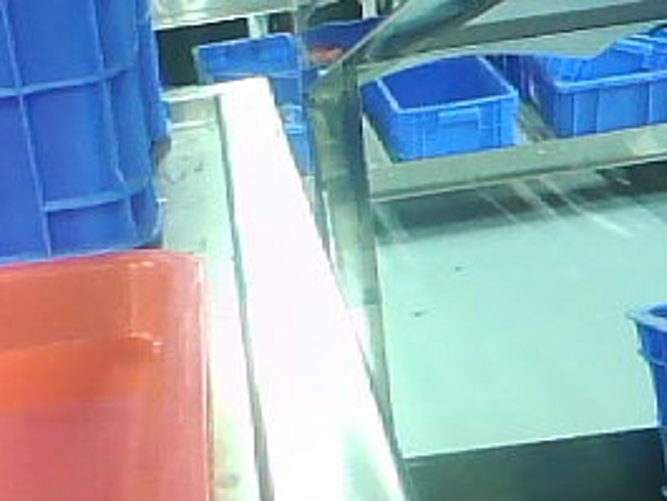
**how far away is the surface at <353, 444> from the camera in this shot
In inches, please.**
12.5 in

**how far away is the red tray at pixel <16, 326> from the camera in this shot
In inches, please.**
18.1 in

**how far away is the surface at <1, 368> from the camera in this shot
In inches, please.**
17.4 in

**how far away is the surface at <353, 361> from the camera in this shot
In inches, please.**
14.6 in

